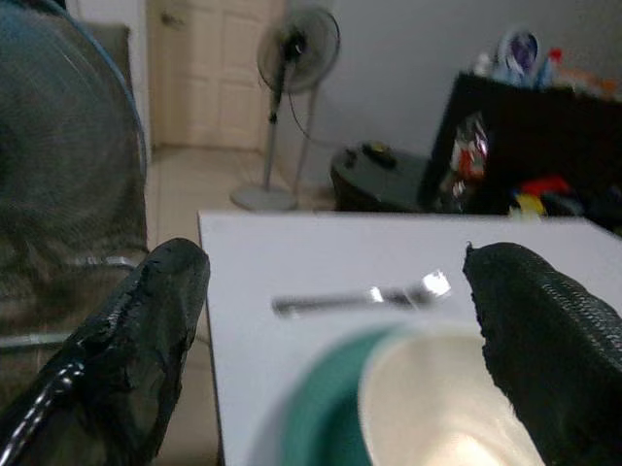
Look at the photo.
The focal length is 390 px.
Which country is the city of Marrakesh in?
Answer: Marrakesh is in Morocco.
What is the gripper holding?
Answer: The gripper doesn't appear to be holding anything.
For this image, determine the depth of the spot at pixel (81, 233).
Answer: About 69.5 cm
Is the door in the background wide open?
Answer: No, the door in the background looks closed.
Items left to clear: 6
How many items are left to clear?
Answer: There are 6 items left to clear.
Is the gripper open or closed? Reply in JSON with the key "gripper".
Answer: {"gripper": "open"}
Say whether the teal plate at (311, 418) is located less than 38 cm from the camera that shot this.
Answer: Yep
